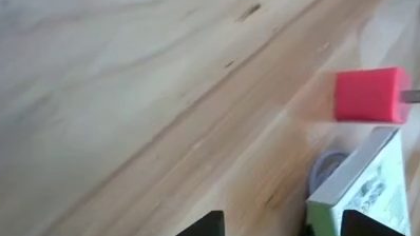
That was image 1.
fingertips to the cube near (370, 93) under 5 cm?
No

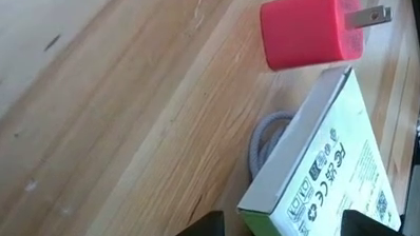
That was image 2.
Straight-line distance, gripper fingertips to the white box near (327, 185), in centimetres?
3.3 cm

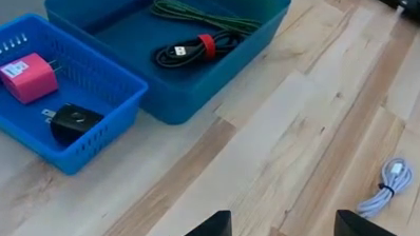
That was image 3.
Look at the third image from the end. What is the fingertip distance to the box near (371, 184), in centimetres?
8.6 cm

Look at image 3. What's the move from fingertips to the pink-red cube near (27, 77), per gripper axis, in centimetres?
Left 23.3 cm; up 2.5 cm; forward 24.1 cm

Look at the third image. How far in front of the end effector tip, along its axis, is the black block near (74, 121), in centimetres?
21.3 cm

